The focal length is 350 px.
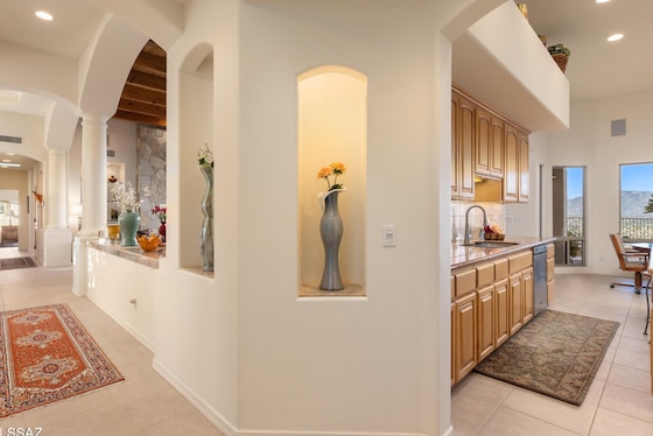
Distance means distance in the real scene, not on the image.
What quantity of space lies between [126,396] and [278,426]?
3.83 feet

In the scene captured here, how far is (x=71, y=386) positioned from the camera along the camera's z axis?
98.9 inches

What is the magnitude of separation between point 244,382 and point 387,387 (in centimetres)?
79

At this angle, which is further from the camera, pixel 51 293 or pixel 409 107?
pixel 51 293

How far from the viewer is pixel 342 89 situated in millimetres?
2332

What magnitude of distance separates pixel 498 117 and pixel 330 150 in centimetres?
280

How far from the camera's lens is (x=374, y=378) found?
6.52ft

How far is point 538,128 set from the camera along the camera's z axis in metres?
5.03

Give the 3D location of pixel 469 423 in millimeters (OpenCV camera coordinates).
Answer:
(860, 1241, 2212)

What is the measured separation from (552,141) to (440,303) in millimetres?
6920

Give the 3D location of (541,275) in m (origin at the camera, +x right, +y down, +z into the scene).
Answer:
(2.55, 0.68, 4.32)

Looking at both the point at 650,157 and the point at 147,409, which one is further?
the point at 650,157

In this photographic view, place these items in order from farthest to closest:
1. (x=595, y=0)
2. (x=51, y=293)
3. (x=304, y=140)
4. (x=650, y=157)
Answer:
1. (x=650, y=157)
2. (x=51, y=293)
3. (x=595, y=0)
4. (x=304, y=140)

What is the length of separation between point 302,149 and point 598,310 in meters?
4.58

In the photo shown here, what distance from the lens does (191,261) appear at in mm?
2570

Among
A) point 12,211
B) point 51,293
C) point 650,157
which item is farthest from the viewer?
point 12,211

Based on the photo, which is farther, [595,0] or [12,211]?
[12,211]

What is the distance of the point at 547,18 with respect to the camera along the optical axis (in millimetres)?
4225

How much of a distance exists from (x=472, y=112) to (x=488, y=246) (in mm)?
1465

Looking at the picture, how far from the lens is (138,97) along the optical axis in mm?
6017

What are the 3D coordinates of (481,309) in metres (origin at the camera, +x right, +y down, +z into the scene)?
(1.20, 0.71, 2.82)

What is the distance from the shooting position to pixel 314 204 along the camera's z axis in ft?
7.76

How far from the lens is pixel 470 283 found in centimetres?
264
